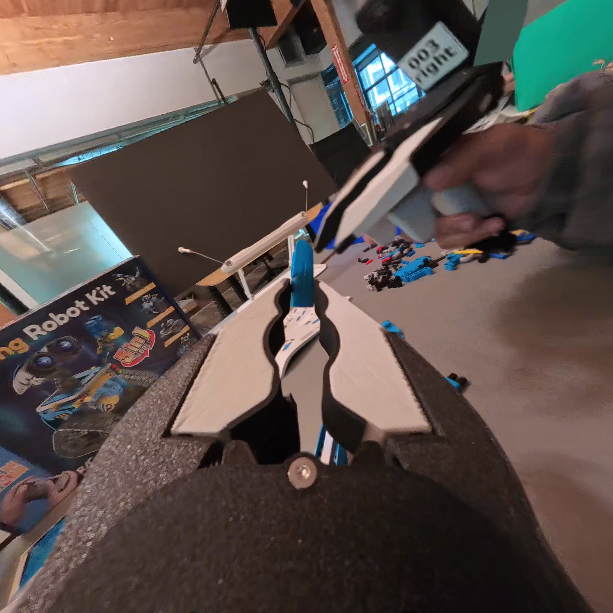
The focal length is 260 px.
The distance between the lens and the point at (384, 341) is 3.6 in.
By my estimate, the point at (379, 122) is 144.8 in from the camera.
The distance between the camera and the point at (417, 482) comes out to 2.0 in.
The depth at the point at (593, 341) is 7.5 in.
